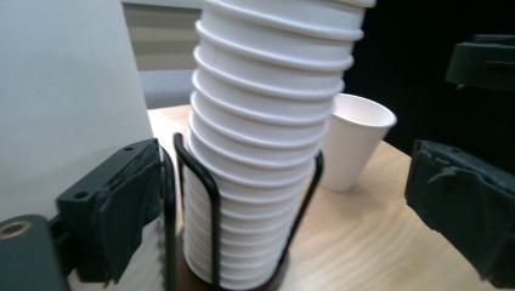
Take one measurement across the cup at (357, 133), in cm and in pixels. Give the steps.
Real size ≈ 12.5 cm
Edges: (343, 191), (367, 99)
Size in the image = √((367 − 343)² + (191 − 99)²) = 95 px
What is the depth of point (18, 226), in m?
0.06
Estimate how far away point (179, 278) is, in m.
0.22
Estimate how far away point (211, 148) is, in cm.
14.6
